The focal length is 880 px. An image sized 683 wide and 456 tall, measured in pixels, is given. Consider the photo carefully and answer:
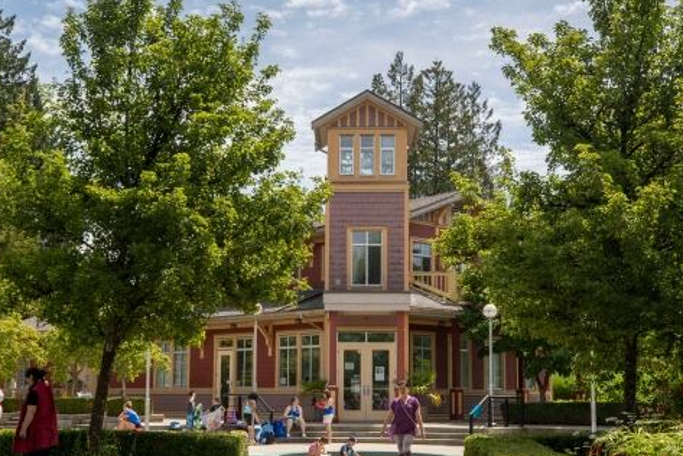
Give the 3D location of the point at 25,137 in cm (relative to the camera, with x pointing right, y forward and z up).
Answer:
(-506, 1407, 144)

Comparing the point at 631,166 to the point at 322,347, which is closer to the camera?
the point at 631,166

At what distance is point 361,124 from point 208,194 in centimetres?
1791

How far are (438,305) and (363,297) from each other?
3211 millimetres

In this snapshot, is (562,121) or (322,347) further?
(322,347)

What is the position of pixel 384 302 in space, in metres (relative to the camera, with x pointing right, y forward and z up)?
(1.49, 30.54, -2.58)

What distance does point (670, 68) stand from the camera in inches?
563

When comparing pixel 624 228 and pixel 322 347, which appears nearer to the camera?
pixel 624 228

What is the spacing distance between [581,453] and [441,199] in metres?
22.9

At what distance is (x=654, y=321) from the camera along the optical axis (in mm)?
12487

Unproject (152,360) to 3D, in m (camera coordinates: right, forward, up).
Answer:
(-6.97, 32.16, -4.87)

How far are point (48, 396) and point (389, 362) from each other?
19.1 meters

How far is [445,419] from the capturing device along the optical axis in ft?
103

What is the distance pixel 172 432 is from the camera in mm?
14774

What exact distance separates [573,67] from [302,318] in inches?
763

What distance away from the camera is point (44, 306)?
1311 cm

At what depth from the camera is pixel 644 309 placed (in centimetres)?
1232

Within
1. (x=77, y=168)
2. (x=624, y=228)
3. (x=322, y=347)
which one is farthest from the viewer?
(x=322, y=347)

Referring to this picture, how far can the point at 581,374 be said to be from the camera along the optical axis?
15.6 metres

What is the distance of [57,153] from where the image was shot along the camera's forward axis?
1320 cm

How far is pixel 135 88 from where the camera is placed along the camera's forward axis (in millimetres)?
14469

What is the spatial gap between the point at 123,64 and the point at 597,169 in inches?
299

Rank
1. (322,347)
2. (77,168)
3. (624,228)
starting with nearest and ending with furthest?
(624,228) → (77,168) → (322,347)
